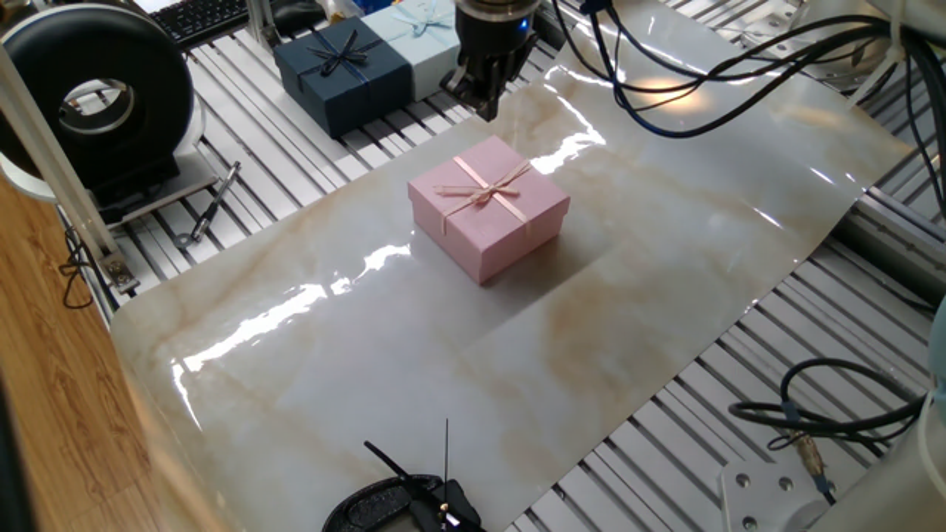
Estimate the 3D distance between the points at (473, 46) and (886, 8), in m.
0.36
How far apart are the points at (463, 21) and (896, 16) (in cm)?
36.8
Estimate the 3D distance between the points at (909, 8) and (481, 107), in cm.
45.2
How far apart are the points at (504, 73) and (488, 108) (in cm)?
5.3
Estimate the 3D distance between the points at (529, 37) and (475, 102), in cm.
9.0
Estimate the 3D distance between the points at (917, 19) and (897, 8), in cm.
1.2
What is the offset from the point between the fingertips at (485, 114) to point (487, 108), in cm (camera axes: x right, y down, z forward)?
0.1, -0.2, -2.2
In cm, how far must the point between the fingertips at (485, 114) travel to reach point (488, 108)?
2.4
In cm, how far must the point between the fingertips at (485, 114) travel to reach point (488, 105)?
2.8
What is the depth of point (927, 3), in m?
0.35
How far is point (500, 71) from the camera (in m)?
0.72
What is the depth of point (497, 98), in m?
0.75
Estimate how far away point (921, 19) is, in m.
0.36
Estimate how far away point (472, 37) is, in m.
0.65
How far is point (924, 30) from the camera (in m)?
0.36
